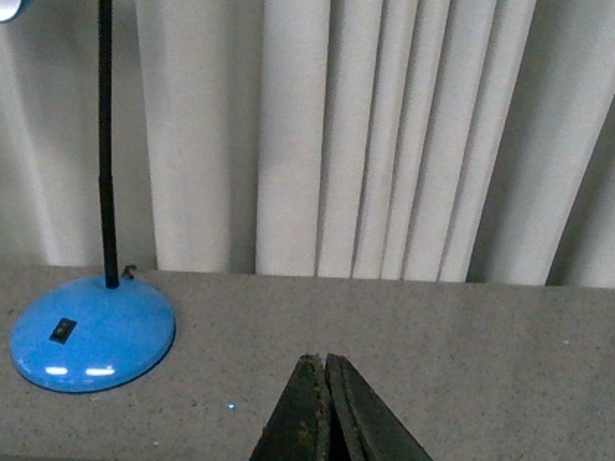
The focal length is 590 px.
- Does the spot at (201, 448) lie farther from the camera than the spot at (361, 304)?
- no
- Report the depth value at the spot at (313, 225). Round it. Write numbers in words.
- fifty-six centimetres
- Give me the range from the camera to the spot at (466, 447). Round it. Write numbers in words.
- forty-three centimetres
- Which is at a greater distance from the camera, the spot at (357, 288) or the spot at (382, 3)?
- the spot at (357, 288)
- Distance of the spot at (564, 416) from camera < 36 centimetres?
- no
